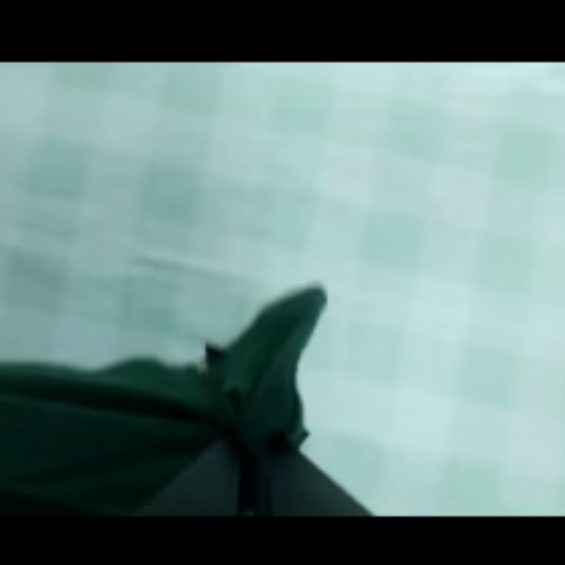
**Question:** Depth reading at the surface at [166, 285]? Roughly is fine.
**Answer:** around 44 cm

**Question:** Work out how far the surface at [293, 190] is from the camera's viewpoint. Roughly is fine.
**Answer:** around 45 cm

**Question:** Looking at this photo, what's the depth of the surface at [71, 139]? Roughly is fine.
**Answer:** around 44 cm

